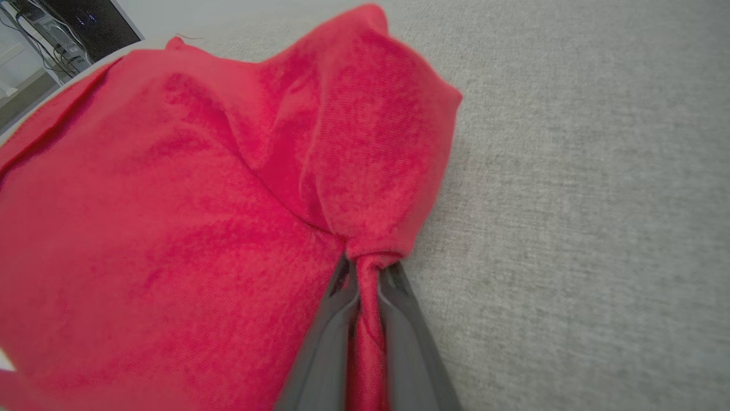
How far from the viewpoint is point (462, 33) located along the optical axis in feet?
0.528

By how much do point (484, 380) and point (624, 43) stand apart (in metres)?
0.158

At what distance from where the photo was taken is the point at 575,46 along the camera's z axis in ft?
0.414

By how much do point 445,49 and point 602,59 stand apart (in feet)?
0.246

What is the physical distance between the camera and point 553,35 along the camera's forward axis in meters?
0.137

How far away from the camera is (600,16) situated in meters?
0.139

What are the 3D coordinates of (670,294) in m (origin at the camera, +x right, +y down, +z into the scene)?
(0.079, 0.017, 0.069)

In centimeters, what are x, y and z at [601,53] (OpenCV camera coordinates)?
(10.4, -7.6, 11.9)

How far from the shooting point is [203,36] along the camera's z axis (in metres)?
0.275

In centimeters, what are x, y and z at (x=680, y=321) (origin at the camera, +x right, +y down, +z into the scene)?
(7.9, 2.3, 6.7)

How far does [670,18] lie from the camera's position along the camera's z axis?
12.7cm

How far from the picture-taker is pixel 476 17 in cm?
16.7

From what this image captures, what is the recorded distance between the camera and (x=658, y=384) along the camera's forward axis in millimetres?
61

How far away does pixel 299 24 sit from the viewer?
9.04 inches
